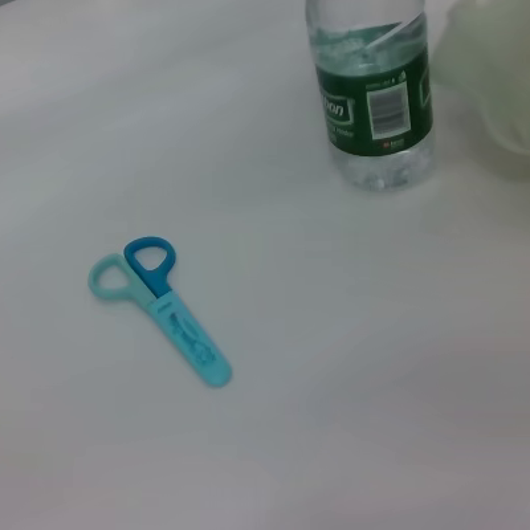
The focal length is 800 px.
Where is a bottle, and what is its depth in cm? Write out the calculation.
Location: (366, 20)
Opposite edges: (311, 45), (426, 37)
Apparent size = sqrt((426 - 311)**2 + (45 - 37)**2) = 115 px
Actual size ~ 5.8 cm
Depth = focal length * actual size / apparent size = 800 * 5.8 / 115 = 40.3 cm
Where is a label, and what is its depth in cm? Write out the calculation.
Location: (378, 115)
Opposite edges: (325, 116), (430, 98)
Apparent size = sqrt((430 - 325)**2 + (116 - 98)**2) = 107 px
Actual size ~ 5.6 cm
Depth = focal length * actual size / apparent size = 800 * 5.6 / 107 = 41.9 cm
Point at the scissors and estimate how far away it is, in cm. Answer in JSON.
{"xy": [149, 288], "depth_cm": 44.3}
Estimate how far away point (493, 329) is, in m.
0.372
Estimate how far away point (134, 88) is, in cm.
61.8
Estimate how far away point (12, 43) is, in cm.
73.5
